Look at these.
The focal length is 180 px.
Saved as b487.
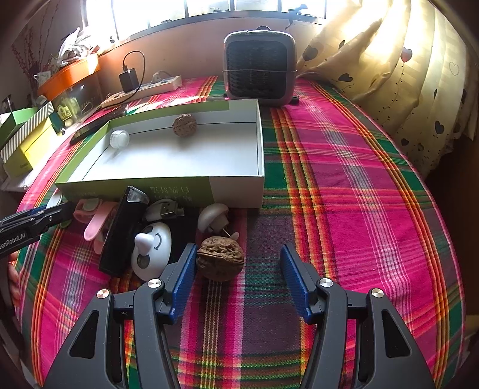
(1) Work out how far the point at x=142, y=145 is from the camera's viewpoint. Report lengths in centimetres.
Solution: Roughly 22.1 cm
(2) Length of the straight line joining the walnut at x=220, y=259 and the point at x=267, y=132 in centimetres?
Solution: Roughly 17.8 cm
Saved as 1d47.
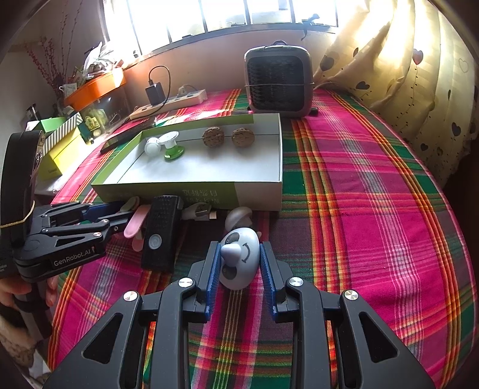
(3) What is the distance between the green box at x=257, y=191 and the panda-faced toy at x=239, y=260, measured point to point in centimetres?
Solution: Roughly 5.9 cm
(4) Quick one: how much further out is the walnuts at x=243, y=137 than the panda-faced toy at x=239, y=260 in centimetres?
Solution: Roughly 11.5 cm
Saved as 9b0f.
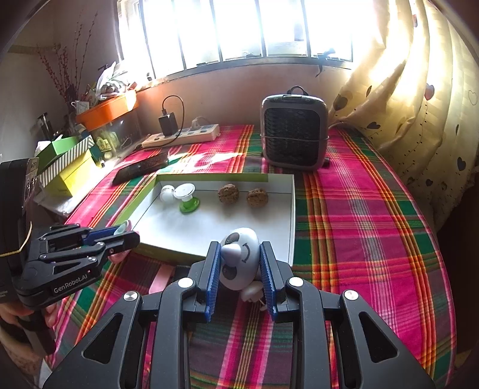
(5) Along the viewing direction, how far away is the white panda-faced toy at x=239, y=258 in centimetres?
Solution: Roughly 11.3 cm
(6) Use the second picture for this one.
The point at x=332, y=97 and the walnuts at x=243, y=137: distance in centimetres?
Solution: Roughly 34.4 cm
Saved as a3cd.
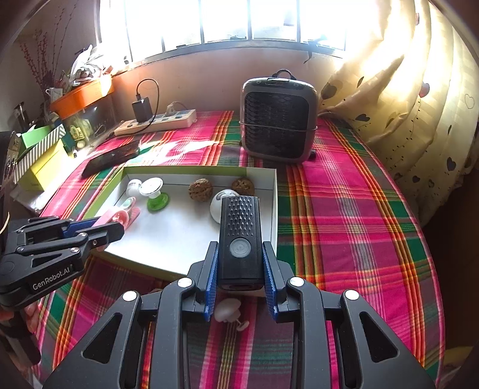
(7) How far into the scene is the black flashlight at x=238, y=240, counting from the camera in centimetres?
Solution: Roughly 11.0 cm
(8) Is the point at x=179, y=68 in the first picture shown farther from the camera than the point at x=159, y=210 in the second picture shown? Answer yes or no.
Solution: Yes
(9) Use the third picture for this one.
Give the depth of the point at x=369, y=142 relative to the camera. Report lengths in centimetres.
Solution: Roughly 39.8 cm
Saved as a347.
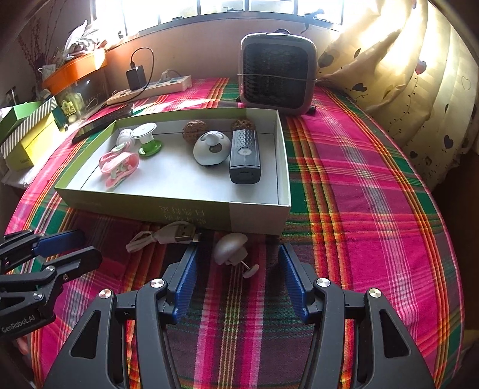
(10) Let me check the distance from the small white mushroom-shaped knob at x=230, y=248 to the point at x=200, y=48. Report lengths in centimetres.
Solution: Roughly 57.8 cm
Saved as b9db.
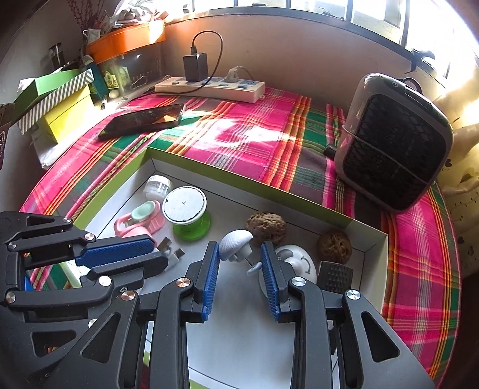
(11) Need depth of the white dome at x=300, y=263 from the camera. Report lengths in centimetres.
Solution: Roughly 11.3 cm
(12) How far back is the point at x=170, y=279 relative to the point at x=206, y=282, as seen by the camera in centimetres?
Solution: Roughly 4.5 cm
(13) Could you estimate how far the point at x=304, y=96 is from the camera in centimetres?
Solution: Roughly 37.8 cm
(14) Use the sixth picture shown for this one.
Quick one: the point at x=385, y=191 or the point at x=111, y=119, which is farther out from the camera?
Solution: The point at x=111, y=119
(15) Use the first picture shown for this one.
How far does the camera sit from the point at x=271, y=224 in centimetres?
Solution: Roughly 14.0 cm
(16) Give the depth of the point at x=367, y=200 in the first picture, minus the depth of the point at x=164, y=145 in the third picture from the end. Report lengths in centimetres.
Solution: -21.3 cm
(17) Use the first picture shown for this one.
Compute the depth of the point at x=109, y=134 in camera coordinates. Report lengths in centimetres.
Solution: Roughly 23.3 cm
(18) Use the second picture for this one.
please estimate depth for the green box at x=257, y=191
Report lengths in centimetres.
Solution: Roughly 14.8 cm
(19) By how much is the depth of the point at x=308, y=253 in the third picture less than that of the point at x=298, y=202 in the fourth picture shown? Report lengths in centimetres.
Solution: 3.5 cm
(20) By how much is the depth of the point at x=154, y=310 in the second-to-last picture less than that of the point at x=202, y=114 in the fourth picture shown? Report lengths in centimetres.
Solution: 43.2 cm
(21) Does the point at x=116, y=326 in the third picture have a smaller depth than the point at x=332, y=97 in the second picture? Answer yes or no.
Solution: Yes
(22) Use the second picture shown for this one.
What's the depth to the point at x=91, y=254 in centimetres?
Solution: Roughly 10.1 cm
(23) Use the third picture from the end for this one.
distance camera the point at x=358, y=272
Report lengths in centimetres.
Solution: Roughly 15.6 cm
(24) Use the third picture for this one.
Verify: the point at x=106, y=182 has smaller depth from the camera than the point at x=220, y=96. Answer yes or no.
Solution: Yes
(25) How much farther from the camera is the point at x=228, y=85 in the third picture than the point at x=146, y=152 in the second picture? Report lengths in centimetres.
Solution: 24.9 cm
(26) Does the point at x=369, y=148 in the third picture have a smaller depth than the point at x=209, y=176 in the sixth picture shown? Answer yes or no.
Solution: No
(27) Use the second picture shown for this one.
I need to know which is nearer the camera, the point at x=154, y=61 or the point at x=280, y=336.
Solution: The point at x=280, y=336
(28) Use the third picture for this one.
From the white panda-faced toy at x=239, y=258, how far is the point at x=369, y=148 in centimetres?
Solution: Roughly 46.2 cm
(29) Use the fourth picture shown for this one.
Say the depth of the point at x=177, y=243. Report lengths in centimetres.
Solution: Roughly 19.7 cm
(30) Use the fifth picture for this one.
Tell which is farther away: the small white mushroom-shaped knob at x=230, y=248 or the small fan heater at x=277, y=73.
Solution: The small fan heater
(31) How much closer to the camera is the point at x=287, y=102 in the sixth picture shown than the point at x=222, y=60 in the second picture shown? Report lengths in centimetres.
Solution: 14.3 cm
